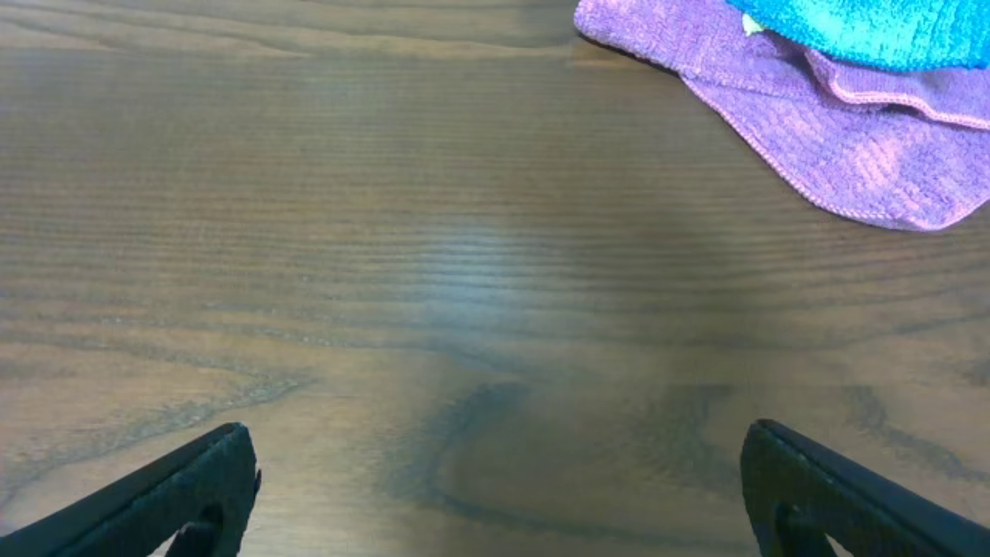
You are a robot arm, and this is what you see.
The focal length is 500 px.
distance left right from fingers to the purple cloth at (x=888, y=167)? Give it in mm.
193 millimetres right
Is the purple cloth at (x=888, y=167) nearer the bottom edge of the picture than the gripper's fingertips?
no
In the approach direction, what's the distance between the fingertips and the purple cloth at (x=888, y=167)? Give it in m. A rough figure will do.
about 0.17 metres
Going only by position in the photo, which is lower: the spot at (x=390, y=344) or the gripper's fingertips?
the gripper's fingertips
